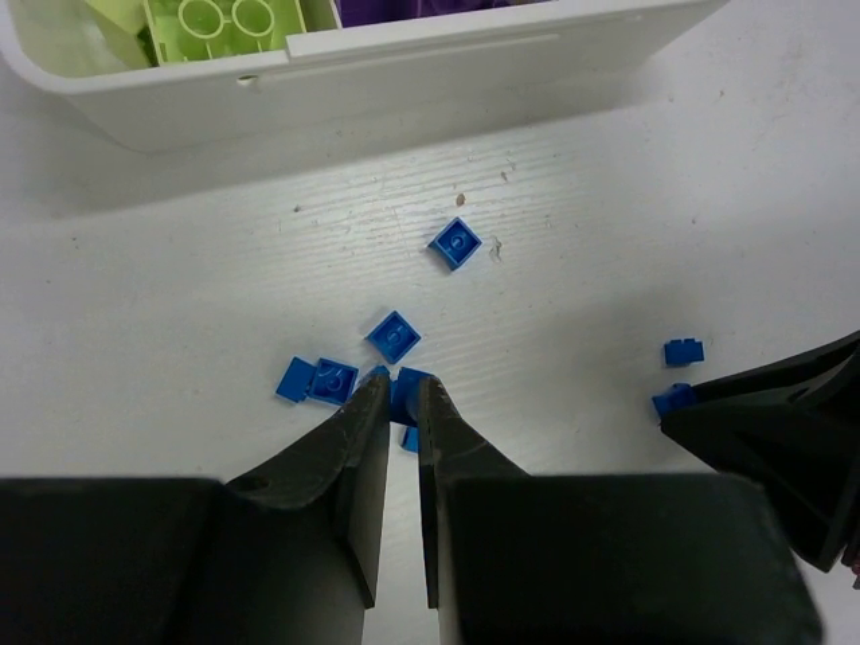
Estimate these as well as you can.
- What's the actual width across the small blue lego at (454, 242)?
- 1.6 cm.
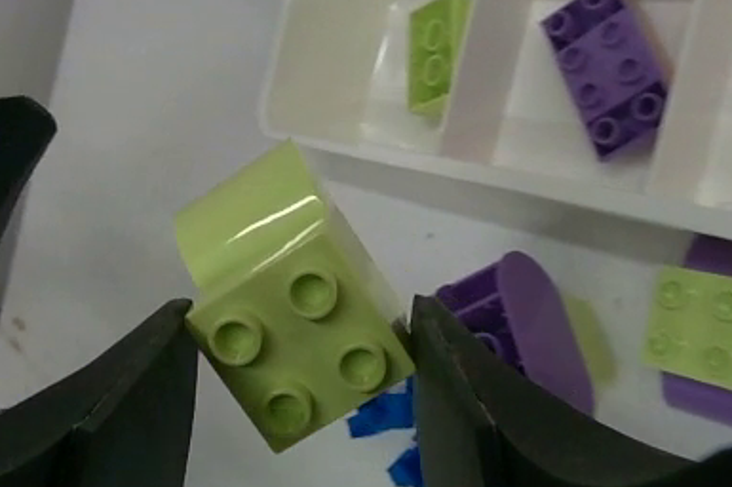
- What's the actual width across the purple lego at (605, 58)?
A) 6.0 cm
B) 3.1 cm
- B)
